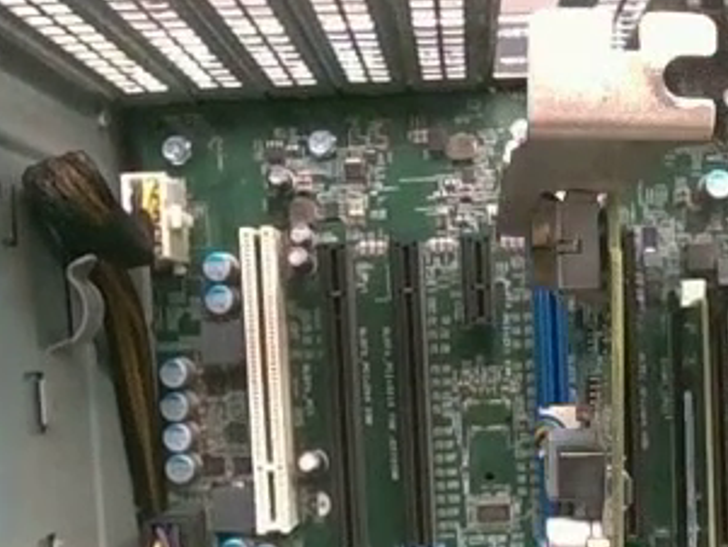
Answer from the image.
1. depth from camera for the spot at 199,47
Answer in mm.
241 millimetres
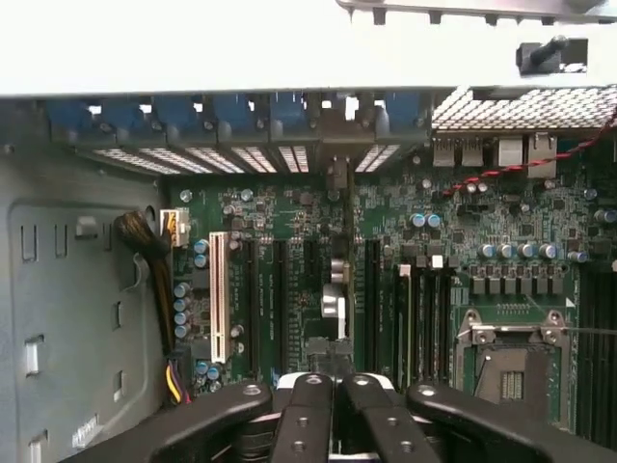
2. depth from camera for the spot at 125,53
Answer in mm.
106 millimetres
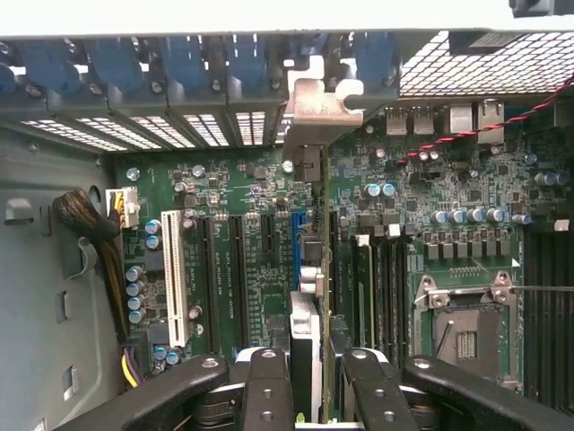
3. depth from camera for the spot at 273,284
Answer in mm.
236 millimetres
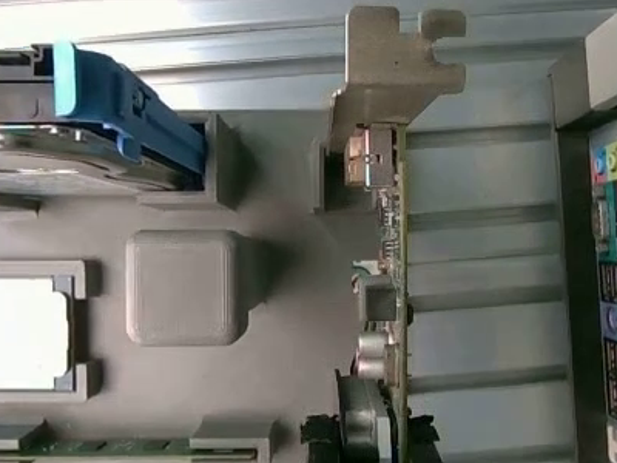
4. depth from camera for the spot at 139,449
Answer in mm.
274 millimetres
